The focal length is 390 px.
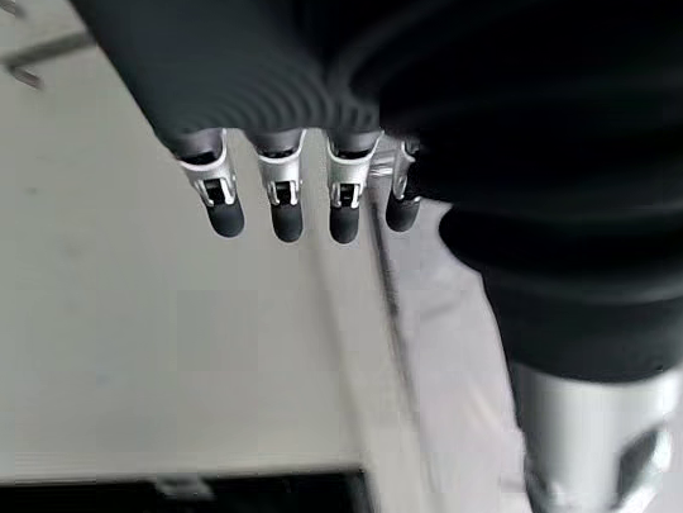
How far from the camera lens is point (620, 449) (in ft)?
0.367

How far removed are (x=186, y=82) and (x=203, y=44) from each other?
1.2cm

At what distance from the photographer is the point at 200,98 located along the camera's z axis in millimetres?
91

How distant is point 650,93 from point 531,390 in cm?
8.6

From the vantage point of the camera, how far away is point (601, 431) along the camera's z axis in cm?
10.7

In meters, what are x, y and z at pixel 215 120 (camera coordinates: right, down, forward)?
(-0.030, -0.032, 0.098)

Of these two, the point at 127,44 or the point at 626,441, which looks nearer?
the point at 127,44

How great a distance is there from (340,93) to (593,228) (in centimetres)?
5.4

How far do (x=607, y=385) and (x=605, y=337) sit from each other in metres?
0.020

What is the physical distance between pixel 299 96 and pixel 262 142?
56 millimetres

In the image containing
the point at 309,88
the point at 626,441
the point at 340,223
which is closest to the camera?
the point at 309,88

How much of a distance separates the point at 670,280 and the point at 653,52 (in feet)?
0.117

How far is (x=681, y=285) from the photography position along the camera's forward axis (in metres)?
0.061

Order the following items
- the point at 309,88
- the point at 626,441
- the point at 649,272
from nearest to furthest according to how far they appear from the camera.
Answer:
the point at 649,272, the point at 309,88, the point at 626,441

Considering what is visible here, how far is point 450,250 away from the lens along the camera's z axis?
0.083 meters

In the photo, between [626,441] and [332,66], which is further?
[626,441]

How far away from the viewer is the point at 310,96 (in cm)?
8.7

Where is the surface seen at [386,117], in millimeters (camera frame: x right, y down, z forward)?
(8, -24, 70)

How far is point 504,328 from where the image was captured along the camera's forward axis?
0.325 feet

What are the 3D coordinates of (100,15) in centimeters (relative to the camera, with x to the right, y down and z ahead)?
(-4.3, -4.3, 7.5)

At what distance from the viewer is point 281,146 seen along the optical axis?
0.149 meters

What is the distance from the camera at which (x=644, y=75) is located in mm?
46

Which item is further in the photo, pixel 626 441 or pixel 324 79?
pixel 626 441
